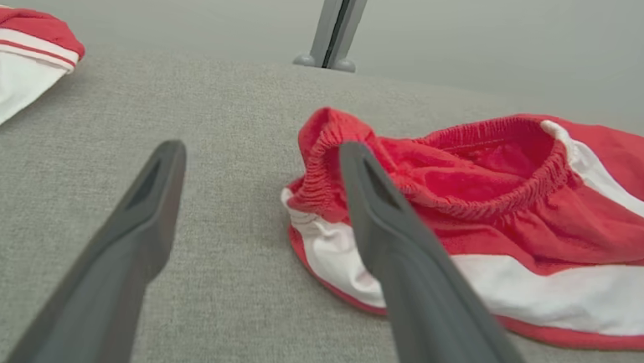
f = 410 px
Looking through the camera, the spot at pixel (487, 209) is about 8.4 inches away.
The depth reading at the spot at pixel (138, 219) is 3.0 inches.
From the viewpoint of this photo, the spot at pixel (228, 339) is 7.1 inches away.
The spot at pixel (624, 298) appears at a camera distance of 9.5 inches.
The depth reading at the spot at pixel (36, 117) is 9.4 inches.
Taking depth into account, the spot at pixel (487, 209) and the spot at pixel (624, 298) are 3.8 inches apart.
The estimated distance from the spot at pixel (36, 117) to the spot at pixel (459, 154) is 10.6 inches.
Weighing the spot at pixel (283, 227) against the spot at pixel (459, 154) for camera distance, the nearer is the spot at pixel (283, 227).
